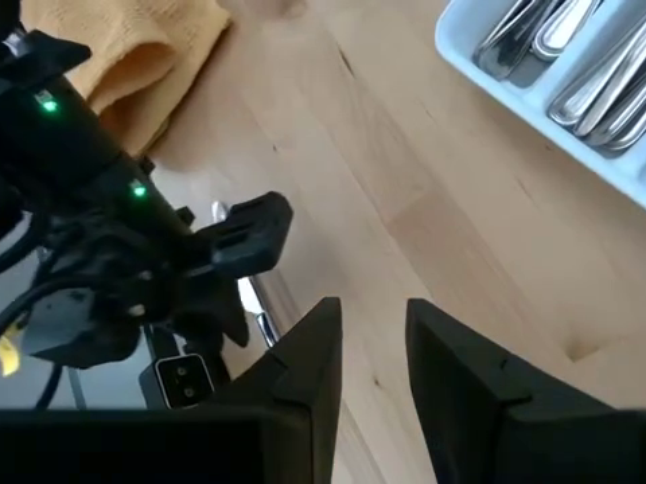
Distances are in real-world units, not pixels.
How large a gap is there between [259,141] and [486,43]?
0.646ft

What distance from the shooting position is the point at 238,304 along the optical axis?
1.003ft

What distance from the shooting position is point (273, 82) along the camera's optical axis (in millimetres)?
373

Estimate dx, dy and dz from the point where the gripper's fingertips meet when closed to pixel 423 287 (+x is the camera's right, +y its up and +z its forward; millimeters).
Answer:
(51, -10, 174)

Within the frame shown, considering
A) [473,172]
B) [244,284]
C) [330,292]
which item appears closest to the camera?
[473,172]

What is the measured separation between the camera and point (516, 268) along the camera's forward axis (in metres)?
0.252

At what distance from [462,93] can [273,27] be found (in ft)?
0.616

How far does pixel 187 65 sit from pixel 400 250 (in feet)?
0.909

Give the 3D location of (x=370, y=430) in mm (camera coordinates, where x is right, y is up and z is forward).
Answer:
(33, -128, 295)

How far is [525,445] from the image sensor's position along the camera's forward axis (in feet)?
0.174

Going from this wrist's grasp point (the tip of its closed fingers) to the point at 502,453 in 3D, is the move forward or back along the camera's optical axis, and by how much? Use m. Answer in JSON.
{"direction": "back", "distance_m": 0.050}

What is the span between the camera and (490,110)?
0.880 feet

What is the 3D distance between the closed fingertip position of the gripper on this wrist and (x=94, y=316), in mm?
155

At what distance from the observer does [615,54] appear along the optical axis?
219 mm

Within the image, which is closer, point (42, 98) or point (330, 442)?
point (330, 442)

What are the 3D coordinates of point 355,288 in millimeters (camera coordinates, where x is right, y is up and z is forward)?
(24, -33, 311)

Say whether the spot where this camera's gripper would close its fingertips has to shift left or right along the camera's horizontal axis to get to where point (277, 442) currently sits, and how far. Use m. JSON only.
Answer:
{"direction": "left", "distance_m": 0.018}

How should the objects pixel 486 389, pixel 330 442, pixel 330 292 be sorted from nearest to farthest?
pixel 486 389
pixel 330 442
pixel 330 292

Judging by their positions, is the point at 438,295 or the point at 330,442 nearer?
the point at 330,442

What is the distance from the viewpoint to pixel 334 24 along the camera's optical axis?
342 mm

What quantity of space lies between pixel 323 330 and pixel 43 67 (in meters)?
0.217

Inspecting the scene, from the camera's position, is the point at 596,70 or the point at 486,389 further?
the point at 596,70

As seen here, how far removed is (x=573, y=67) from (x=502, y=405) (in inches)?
9.13

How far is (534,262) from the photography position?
0.808 ft

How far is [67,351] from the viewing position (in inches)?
8.11

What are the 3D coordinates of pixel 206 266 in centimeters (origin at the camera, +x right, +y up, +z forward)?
(-6.6, -1.4, 25.2)
